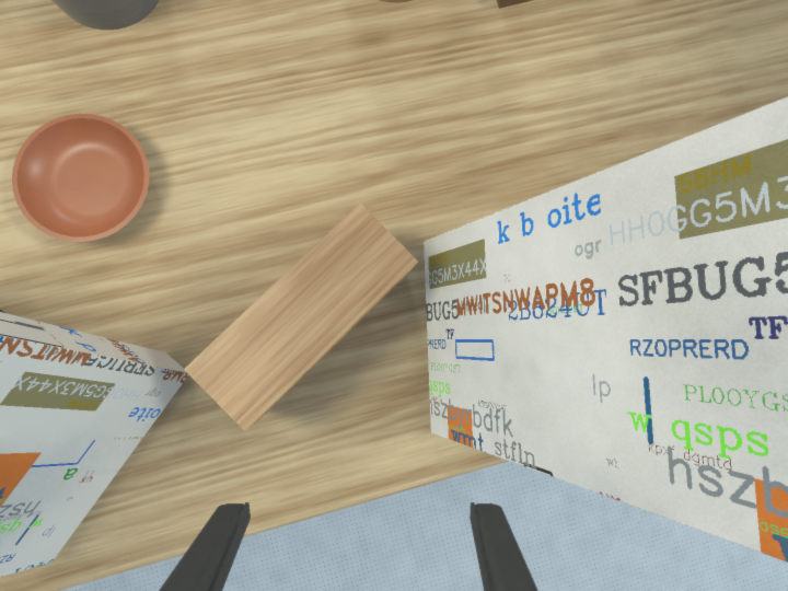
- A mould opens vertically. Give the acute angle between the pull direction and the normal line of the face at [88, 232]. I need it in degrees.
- 45°.
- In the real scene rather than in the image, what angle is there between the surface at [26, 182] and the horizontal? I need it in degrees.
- 50°.
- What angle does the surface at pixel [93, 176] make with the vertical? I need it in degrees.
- 90°.
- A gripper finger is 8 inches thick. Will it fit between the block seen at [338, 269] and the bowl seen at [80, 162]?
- No.
